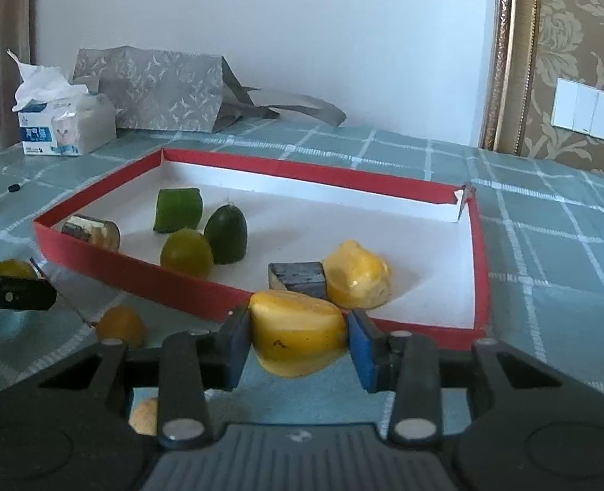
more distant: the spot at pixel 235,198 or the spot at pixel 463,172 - The spot at pixel 463,172.
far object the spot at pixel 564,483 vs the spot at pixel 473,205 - The spot at pixel 473,205.
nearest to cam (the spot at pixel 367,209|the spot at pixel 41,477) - The spot at pixel 41,477.
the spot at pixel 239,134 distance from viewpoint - 57 centimetres.
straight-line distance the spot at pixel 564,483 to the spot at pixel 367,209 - 33 centimetres.
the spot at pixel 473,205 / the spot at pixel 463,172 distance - 20 centimetres.
